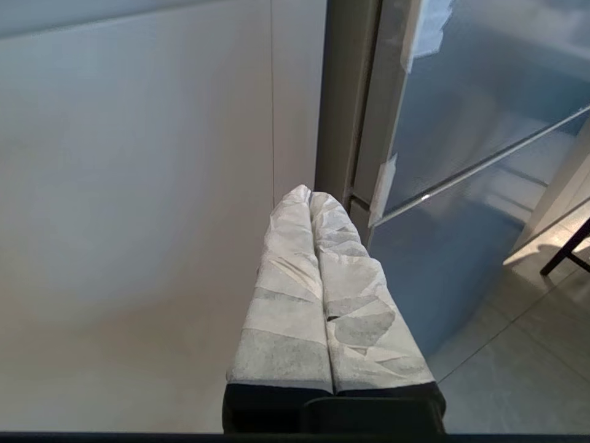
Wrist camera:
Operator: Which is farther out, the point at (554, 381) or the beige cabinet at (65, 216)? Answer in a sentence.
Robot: The point at (554, 381) is the farther one.
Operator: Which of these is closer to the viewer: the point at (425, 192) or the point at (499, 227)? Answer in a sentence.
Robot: The point at (425, 192) is closer to the camera.
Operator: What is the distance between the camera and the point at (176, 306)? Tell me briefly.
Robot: Looks like 0.543m.
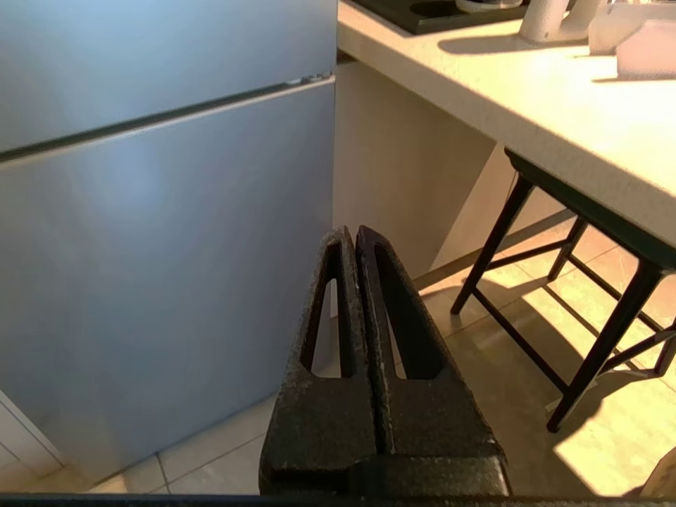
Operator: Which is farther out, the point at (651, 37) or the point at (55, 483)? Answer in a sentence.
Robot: The point at (55, 483) is the farther one.
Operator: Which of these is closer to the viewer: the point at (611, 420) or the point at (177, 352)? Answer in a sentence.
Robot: The point at (177, 352) is closer to the camera.
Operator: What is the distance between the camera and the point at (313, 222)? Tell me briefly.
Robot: Looks like 0.859m.
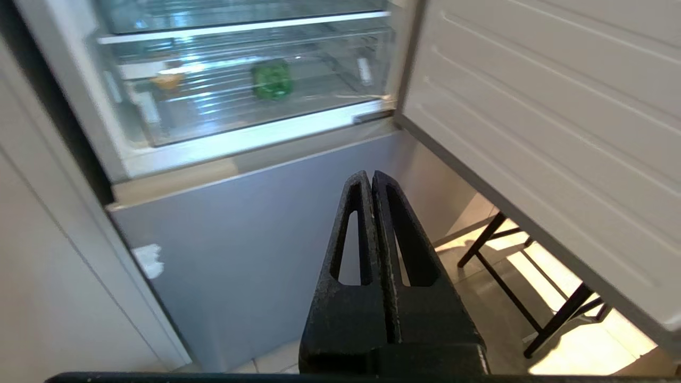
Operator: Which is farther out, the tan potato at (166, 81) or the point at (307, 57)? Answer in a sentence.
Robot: The point at (307, 57) is the farther one.
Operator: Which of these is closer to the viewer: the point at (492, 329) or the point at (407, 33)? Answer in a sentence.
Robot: The point at (407, 33) is closer to the camera.
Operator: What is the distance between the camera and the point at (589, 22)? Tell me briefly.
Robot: Looks like 0.381m.
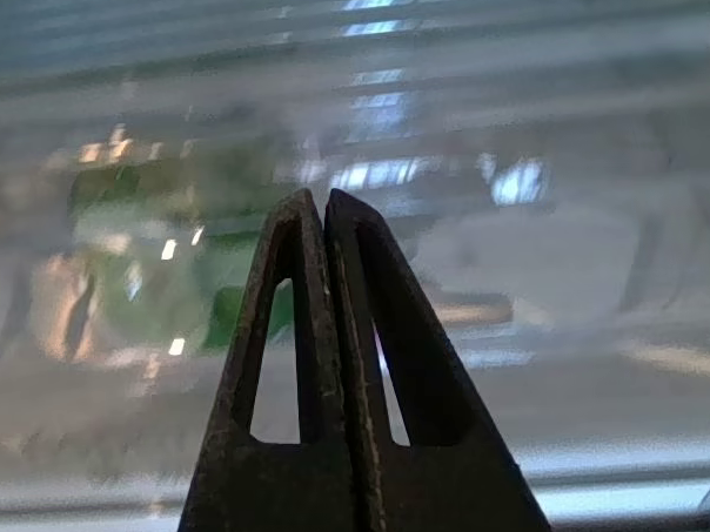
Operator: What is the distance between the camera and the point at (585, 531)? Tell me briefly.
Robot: Looks like 0.280m.
